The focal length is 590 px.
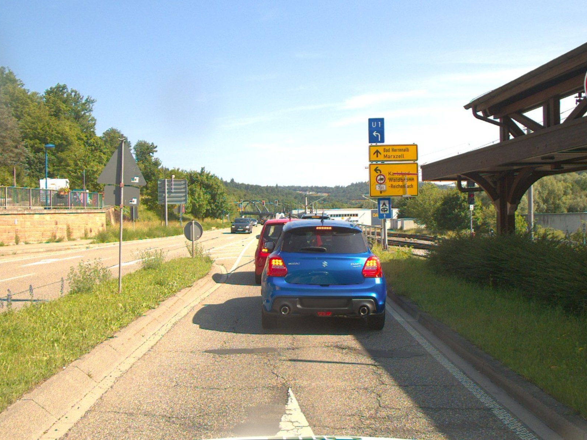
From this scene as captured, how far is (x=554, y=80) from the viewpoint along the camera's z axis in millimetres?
15679

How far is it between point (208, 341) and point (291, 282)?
1.31 m

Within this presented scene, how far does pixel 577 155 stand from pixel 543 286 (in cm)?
386

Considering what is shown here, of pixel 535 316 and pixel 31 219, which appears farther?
pixel 31 219

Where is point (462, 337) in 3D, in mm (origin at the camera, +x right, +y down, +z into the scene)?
(2041, 1359, 7216)

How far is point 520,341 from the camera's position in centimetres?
667

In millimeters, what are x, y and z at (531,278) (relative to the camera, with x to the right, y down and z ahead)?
(4050, 944, 10183)

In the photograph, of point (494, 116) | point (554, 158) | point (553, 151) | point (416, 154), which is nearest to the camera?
point (553, 151)

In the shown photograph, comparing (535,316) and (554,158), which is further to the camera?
(554,158)

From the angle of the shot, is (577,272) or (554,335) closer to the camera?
(554,335)

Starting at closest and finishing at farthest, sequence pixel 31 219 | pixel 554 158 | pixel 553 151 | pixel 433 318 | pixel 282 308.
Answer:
1. pixel 282 308
2. pixel 433 318
3. pixel 553 151
4. pixel 554 158
5. pixel 31 219

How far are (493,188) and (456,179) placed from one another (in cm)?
194

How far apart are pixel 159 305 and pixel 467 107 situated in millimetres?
10178

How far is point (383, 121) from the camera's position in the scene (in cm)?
2194

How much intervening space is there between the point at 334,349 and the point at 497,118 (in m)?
10.7

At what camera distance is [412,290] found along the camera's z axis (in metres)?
11.0

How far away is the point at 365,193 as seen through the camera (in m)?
21.9

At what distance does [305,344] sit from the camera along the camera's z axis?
24.8 feet

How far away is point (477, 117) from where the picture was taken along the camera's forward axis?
15423 mm

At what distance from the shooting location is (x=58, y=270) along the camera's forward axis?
16920 mm

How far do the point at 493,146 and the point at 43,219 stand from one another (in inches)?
960

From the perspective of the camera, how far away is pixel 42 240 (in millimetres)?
29818

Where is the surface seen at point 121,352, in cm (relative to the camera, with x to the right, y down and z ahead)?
(-190, 140, 653)
